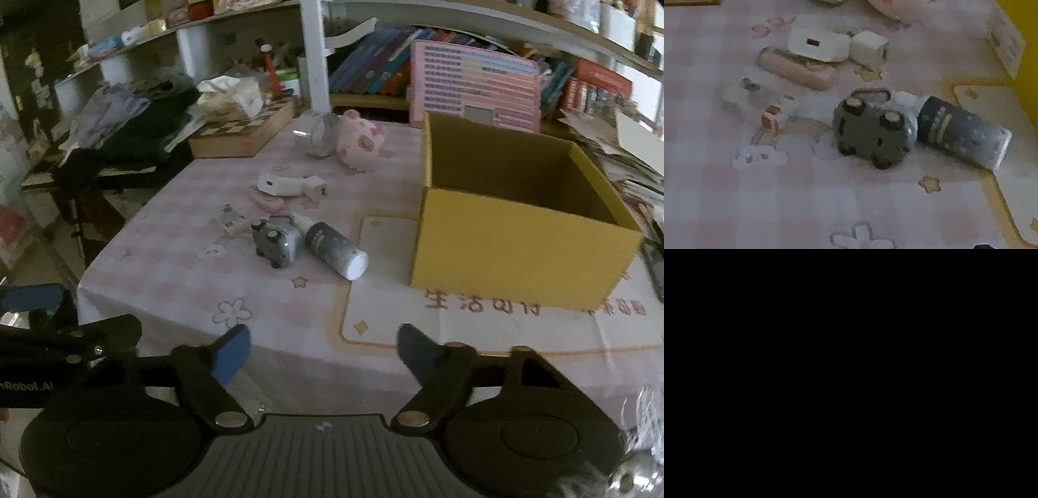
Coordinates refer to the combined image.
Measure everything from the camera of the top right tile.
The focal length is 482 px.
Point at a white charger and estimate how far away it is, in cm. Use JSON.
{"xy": [836, 43], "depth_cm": 41.5}
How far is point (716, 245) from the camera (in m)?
0.29
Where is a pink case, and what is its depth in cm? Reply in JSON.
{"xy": [798, 68], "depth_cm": 41.9}
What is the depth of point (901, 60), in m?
0.46
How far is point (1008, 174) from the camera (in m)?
0.35
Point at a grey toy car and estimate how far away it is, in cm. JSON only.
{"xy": [873, 129], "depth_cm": 33.5}
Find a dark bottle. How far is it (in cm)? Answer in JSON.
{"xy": [961, 130], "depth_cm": 34.5}
